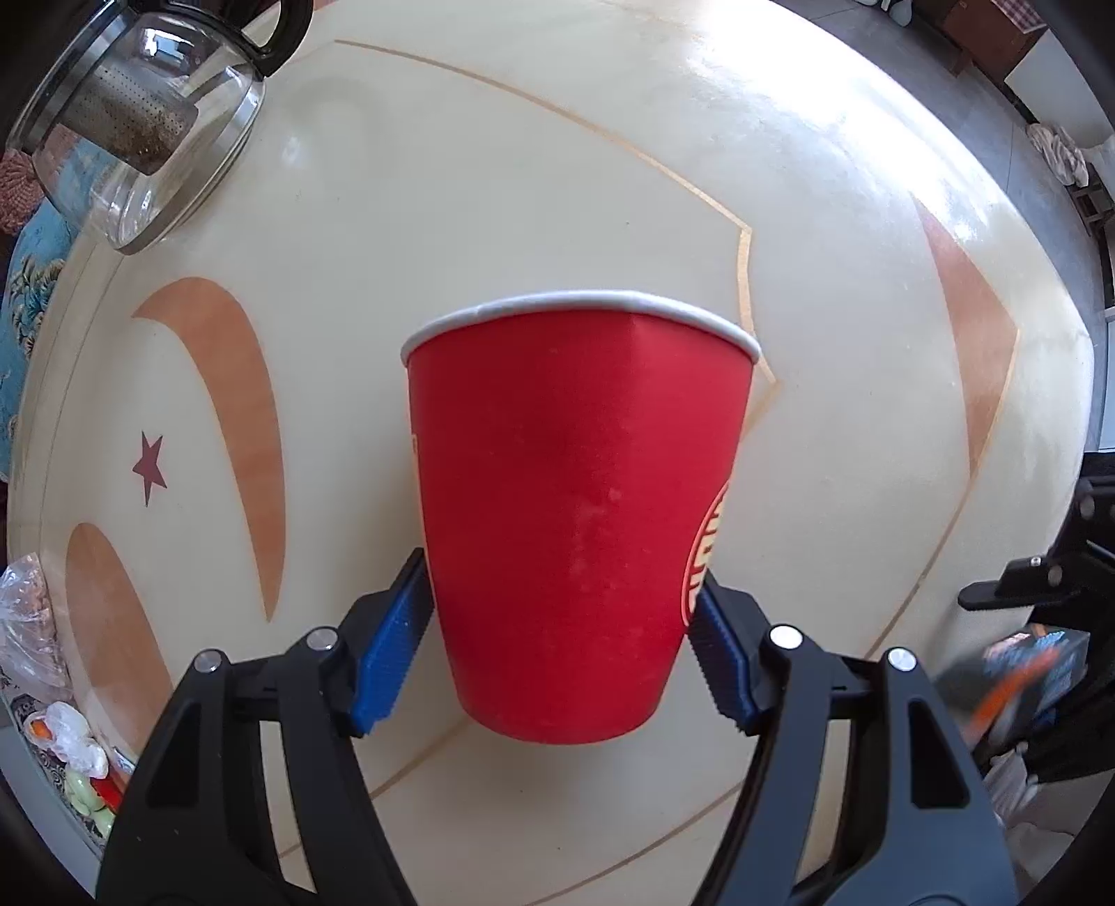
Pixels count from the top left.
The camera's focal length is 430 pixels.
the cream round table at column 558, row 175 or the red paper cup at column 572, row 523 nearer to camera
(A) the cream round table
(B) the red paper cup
B
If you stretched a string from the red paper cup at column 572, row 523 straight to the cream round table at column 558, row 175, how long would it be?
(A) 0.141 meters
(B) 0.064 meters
A
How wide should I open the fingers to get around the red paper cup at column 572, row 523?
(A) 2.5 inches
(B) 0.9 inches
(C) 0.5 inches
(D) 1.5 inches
A
